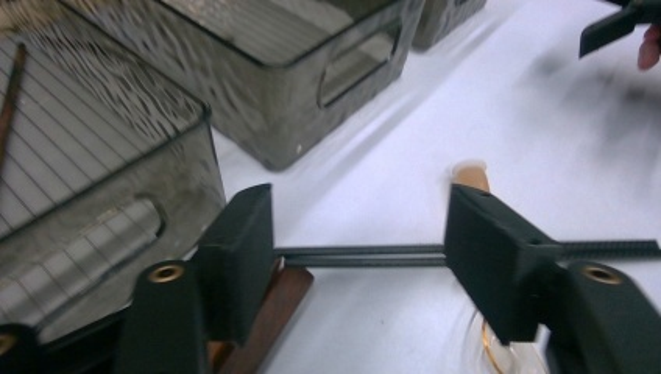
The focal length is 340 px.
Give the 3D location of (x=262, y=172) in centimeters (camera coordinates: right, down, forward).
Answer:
(-4.2, -0.9, 21.0)

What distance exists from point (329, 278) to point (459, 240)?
9.7cm

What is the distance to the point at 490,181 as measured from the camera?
22.8cm

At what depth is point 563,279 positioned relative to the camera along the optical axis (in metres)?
0.066

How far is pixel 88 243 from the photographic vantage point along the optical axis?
17.0 centimetres

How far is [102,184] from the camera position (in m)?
0.106

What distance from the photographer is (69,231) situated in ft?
0.349

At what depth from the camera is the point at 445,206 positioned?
0.695 ft

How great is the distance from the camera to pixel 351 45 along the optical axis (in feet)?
0.607

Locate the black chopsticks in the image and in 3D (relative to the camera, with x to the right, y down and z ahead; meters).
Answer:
(359, 262), at (0.015, 0.039, 0.176)

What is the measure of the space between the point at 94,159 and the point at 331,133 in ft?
0.484

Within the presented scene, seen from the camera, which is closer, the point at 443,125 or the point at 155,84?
the point at 155,84

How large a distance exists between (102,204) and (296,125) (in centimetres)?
10.5

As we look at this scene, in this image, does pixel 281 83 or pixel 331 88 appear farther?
pixel 331 88

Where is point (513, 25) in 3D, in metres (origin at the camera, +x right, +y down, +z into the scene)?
(0.195, -0.173, 0.359)

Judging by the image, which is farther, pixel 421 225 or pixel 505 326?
pixel 421 225

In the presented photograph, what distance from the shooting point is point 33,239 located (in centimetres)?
9.8

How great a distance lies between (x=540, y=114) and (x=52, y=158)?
34.8cm
